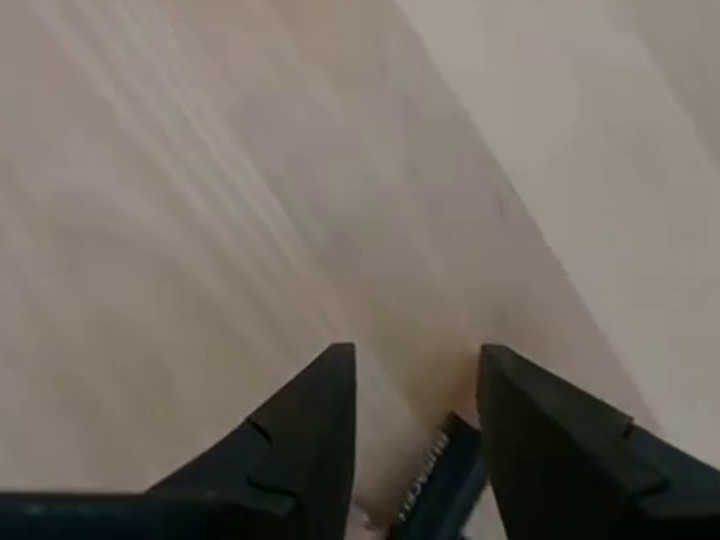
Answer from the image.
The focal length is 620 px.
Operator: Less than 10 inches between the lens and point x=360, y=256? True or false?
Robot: True
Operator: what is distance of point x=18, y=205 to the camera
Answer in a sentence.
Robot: It's roughly 5.2 inches from the lens.
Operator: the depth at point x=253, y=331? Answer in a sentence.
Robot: I'd estimate 5.3 inches.
